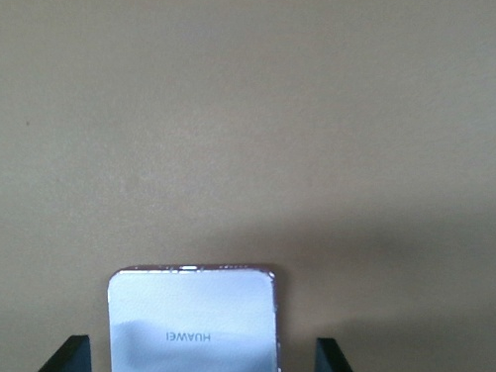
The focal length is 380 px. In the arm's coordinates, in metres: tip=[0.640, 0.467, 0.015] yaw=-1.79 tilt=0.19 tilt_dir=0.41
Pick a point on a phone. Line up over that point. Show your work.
Phone: pixel (194, 351)
Going straight down, the gripper lands at: (208, 345)
Gap right in the image ≈ -0.006 m
Gap up in the image ≈ -0.003 m
Image right, in the arm's axes = (cos(yaw), sin(yaw)) = (cos(-1.79), sin(-1.79)) = (-0.217, -0.976)
Image up, in the arm's axes = (-sin(yaw), cos(yaw)) = (0.976, -0.217)
Move = gap right * image right + gap up * image up = -0.006 * (-0.217, -0.976) + (-0.003) * (0.976, -0.217) = (-0.002, 0.007) m
Target = tip + move = (0.640, 0.467) + (-0.002, 0.007) = (0.638, 0.474) m
Distance to move = sqrt((-0.002)^2 + 0.007^2) = 0.007 m
Lined up before moving (within 0.02 m)? 0.007 < 0.02, so yes
